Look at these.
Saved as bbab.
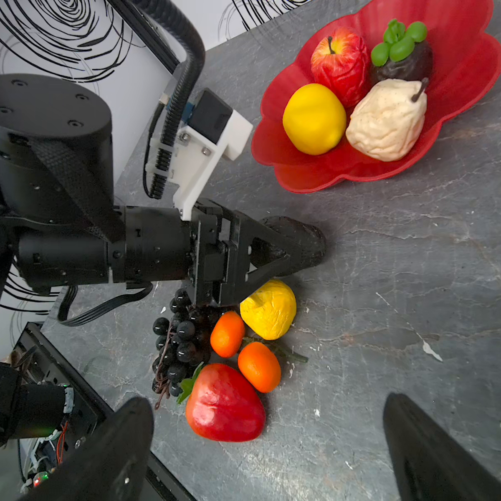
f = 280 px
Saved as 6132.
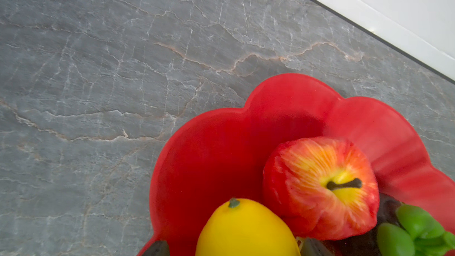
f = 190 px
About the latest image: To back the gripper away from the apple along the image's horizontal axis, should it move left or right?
left
